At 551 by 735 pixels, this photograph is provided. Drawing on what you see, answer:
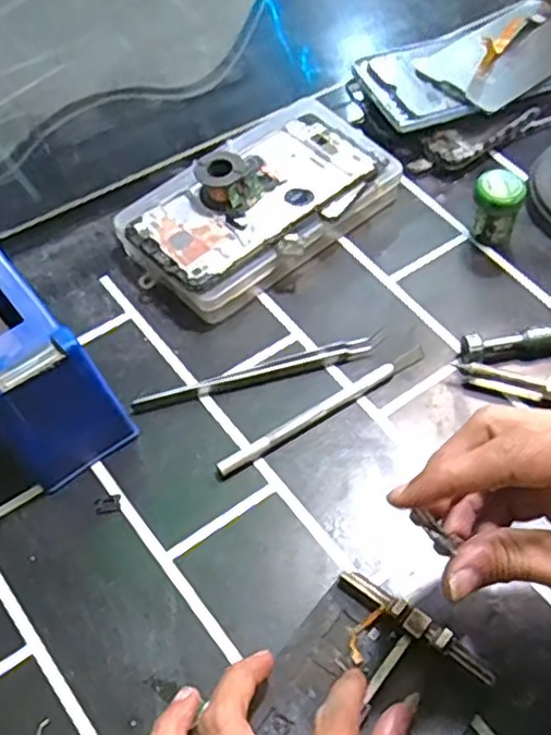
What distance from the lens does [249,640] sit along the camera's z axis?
31.8 cm

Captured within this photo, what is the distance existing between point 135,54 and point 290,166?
106mm

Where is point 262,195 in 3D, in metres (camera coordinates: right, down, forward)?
(-0.005, -0.102, 0.461)

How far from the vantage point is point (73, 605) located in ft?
1.111

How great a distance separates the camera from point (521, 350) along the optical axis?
16.08 inches

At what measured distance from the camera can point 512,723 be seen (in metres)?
0.287

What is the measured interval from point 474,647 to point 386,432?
0.129 m

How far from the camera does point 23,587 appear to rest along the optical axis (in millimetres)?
347

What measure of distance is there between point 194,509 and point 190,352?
0.104 meters

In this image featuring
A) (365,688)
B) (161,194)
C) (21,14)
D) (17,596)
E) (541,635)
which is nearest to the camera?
(365,688)

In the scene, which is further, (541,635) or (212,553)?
(212,553)

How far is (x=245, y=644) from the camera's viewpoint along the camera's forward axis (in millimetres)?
318

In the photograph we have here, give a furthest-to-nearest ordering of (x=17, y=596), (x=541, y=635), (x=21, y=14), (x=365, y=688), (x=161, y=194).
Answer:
(x=161, y=194), (x=21, y=14), (x=17, y=596), (x=541, y=635), (x=365, y=688)

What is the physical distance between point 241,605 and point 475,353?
19.7cm

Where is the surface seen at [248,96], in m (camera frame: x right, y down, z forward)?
(-0.015, -0.189, 0.551)

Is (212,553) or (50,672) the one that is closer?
(50,672)

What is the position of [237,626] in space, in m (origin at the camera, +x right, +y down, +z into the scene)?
(-0.018, 0.126, 0.324)

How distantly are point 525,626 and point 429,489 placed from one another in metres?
0.134

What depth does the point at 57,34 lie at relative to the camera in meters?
0.426

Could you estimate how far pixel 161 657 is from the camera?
319 millimetres

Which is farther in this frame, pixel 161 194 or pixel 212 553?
pixel 161 194

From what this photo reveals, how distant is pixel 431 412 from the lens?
39.3 cm

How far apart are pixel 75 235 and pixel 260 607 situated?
286 mm
